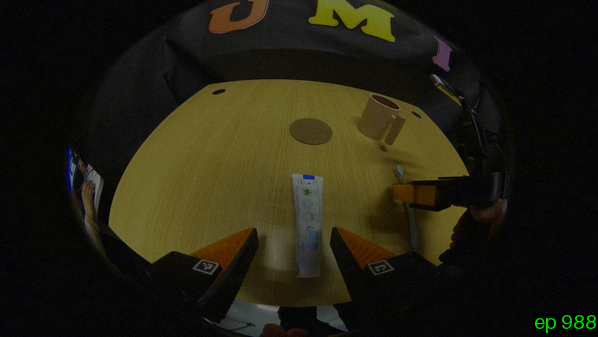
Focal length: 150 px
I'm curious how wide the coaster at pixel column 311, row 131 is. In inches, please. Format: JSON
{"answer_in": 3.7}
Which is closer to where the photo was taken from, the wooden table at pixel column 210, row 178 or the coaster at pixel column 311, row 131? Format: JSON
{"answer": "wooden table"}
